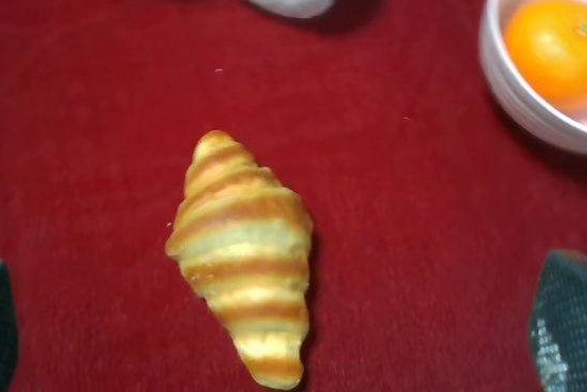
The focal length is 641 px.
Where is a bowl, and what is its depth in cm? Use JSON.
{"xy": [502, 74], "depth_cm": 40.4}
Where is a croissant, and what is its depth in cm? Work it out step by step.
Position in the image: (246, 252)
Endpoints: (199, 295), (311, 218)
Size in the image = sqrt((311 - 199)^2 + (295 - 218)^2) = 136 px
True size: about 8.1 cm
Depth = focal length * true size / size in the image = 641 * 8.1 / 136 = 38.2 cm
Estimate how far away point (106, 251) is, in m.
0.40
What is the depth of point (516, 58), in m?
0.43
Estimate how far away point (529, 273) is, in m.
0.41
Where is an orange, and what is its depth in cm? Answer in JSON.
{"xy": [548, 45], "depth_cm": 41.7}
